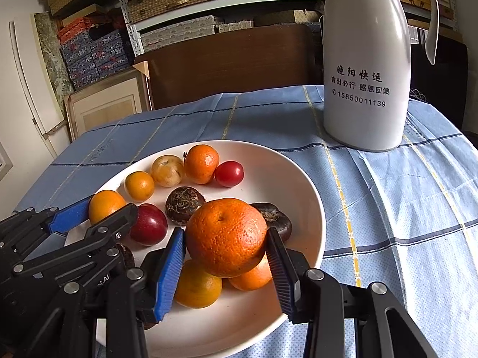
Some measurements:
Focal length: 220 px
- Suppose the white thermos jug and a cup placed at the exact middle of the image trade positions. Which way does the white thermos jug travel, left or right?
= left
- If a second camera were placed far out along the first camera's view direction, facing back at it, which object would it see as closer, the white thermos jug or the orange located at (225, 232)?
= the white thermos jug
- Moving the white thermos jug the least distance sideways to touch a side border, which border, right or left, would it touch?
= right
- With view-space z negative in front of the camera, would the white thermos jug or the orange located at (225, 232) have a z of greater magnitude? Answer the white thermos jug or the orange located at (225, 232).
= the white thermos jug
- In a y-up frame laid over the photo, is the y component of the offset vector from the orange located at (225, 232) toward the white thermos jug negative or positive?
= positive
